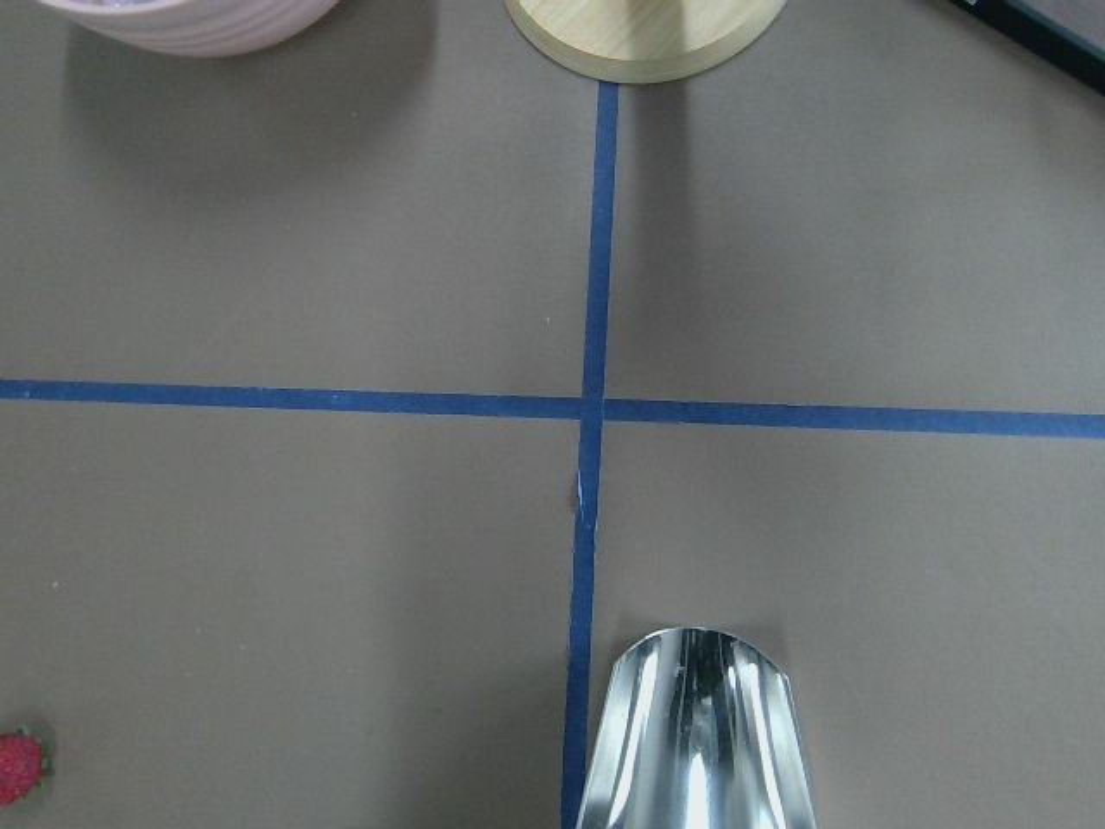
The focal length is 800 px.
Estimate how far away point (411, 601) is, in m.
0.366
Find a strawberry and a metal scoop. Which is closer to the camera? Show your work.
Strawberry: pixel (25, 760), depth ≈ 36.5 cm
Metal scoop: pixel (696, 750), depth ≈ 32.2 cm
Compare the depths: 32.2 < 36.5
Answer: metal scoop
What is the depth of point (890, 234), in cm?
35.8
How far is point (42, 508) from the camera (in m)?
0.396
